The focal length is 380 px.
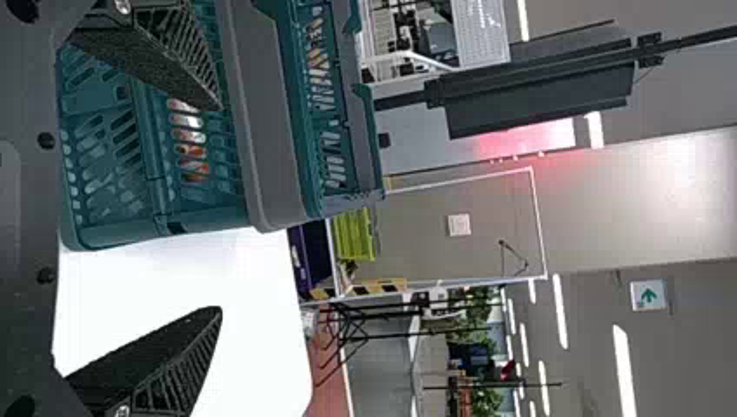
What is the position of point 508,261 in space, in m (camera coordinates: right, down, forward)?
(0.779, 0.317, 2.185)

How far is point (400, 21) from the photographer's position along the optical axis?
841.1cm

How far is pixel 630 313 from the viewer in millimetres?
3520

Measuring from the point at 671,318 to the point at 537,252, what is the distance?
5.376 ft

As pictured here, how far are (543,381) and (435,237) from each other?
17.613ft

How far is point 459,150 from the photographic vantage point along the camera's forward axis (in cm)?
222.9

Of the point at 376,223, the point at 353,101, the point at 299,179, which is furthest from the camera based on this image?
the point at 376,223

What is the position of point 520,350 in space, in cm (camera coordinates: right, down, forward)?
(239.6, 234.6, 614.4)

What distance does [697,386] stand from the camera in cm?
267.9

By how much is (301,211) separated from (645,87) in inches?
132.24

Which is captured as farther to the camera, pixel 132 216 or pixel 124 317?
pixel 124 317

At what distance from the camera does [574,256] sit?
2121mm

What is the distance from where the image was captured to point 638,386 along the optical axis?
3539mm

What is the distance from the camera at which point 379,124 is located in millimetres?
2284

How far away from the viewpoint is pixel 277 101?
288 mm

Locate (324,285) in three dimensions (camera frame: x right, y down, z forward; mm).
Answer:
(-269, 425, 2032)

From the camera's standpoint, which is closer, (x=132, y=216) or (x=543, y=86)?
(x=132, y=216)

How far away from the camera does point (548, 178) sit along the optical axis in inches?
83.73

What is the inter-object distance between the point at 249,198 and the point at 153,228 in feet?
0.320

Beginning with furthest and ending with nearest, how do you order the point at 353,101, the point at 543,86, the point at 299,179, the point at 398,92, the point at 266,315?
the point at 398,92
the point at 543,86
the point at 266,315
the point at 353,101
the point at 299,179

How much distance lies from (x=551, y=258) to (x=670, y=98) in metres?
1.478

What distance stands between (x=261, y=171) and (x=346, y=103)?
1.026ft

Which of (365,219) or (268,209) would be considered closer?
(268,209)
